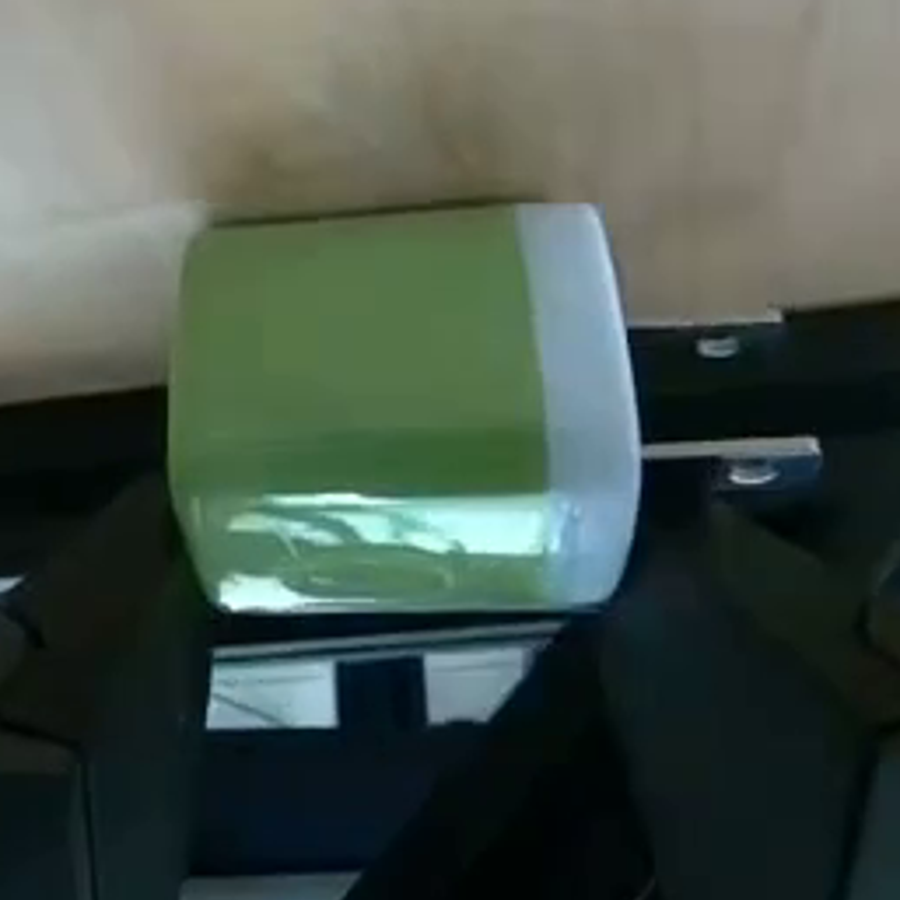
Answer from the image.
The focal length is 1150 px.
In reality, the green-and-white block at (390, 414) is 4 cm wide.
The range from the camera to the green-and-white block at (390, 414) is 9 cm.
